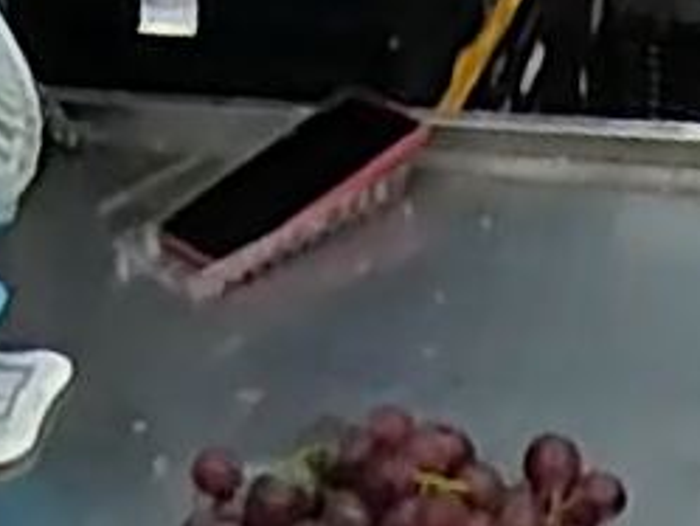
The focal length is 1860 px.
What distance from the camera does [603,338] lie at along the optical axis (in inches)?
39.67

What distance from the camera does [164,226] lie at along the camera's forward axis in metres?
1.106

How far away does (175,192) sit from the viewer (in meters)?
1.126

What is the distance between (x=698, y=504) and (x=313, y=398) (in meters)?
0.218

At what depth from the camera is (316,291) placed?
1.058m

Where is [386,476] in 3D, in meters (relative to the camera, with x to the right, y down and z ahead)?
(0.016, 0.091, 0.805)

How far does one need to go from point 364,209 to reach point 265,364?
13.6 cm

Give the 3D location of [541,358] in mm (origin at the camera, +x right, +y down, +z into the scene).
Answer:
(103, 51, 998)

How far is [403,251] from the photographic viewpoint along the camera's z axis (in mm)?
1082

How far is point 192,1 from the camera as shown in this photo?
46.43 inches

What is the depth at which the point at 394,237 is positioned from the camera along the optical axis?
108.9 centimetres

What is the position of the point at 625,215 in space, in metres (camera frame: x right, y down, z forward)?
(0.163, -0.028, 1.095)

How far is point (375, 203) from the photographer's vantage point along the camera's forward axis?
3.637 ft

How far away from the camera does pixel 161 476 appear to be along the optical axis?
3.122 feet
